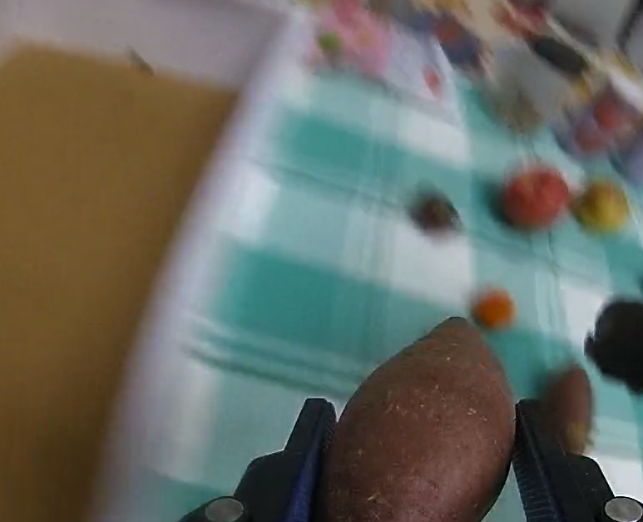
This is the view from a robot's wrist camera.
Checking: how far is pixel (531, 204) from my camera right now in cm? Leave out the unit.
43.7
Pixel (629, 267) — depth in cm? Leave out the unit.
49.3
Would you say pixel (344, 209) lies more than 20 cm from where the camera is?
yes
